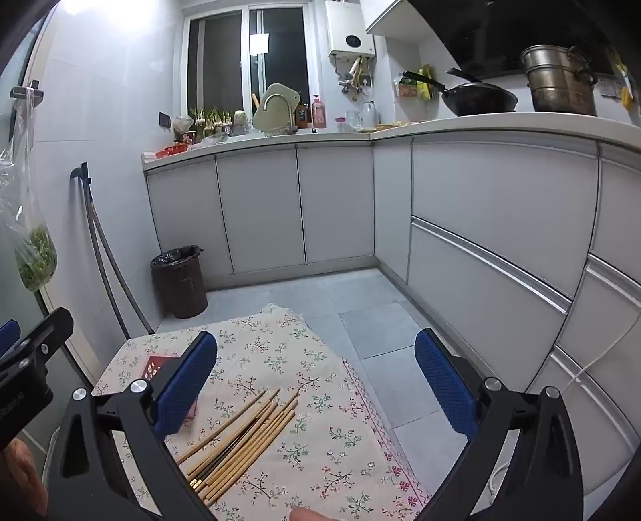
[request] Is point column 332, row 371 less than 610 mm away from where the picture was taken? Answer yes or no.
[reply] Yes.
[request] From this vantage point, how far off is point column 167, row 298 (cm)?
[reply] Somewhere near 104.6 cm.
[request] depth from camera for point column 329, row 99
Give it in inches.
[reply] It's 59.4 in away.
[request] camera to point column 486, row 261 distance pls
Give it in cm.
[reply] Estimated at 57.2 cm.
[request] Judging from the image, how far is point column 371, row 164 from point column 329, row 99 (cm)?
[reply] That's roughly 76.4 cm.
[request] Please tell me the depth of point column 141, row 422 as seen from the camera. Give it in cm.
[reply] Depth: 4.6 cm.
